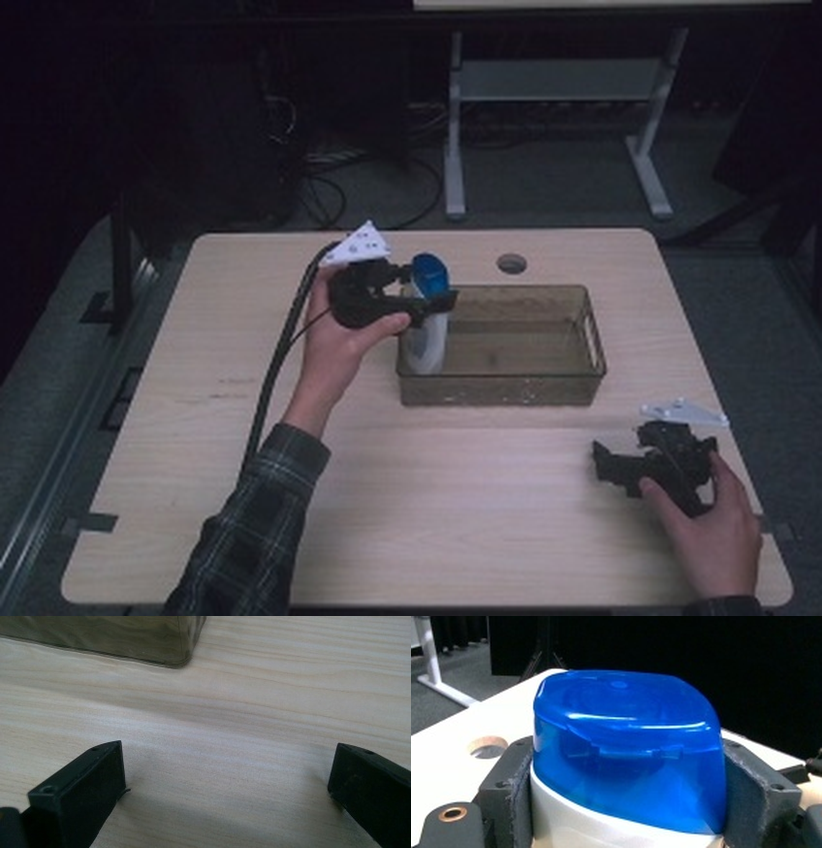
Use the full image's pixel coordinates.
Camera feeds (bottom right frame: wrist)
The z-distance from the camera to the blue cap at (629, 743) is 7 centimeters.
From the look of it, the spot at pixel (739, 797) is 8 centimeters from the camera.
Comparing the spot at pixel (805, 719) with the spot at pixel (745, 794), the nearer to the camera is the spot at pixel (745, 794).
Of the spot at pixel (465, 722) and the spot at pixel (521, 779), the one farther from the camera is the spot at pixel (465, 722).
The range from the camera to the spot at pixel (454, 782) is 31 centimeters.
Relative to the camera, the spot at pixel (771, 796) sits at a depth of 7 centimeters.
The spot at pixel (454, 782) and the blue cap at (629, 743) sit about 30 centimeters from each other.
